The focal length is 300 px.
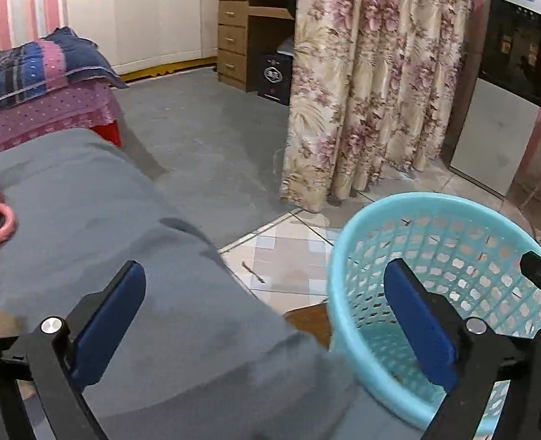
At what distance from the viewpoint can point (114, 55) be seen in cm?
193.8

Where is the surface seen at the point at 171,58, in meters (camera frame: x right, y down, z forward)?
(-0.879, -1.396, 2.268)

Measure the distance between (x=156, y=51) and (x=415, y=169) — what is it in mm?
2238

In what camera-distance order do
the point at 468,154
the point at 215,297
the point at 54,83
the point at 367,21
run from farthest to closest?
the point at 468,154 > the point at 54,83 > the point at 367,21 > the point at 215,297

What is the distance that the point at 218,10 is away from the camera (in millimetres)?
1790

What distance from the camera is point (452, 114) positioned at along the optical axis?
4.431 feet

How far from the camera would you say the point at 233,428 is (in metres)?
0.139

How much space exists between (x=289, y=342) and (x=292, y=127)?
0.701 m

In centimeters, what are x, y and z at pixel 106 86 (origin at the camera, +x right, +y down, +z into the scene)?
(-60.7, -47.6, 90.8)

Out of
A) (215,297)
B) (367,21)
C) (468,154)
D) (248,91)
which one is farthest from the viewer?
(248,91)

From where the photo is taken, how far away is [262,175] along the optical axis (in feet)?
3.957

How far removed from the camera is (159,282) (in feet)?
0.685

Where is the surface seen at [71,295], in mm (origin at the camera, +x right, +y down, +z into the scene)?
(-147, 61, 185)

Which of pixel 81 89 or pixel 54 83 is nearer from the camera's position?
pixel 54 83

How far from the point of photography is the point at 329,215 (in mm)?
1045

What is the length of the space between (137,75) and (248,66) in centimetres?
104.9

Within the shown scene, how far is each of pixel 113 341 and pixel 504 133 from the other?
151.3 centimetres

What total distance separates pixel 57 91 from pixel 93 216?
922 millimetres

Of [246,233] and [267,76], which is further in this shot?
[267,76]

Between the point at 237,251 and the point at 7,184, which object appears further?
the point at 237,251

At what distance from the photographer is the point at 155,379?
15.4 cm

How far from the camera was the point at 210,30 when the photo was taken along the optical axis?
2.345 m

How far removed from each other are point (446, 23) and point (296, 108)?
68.6 centimetres
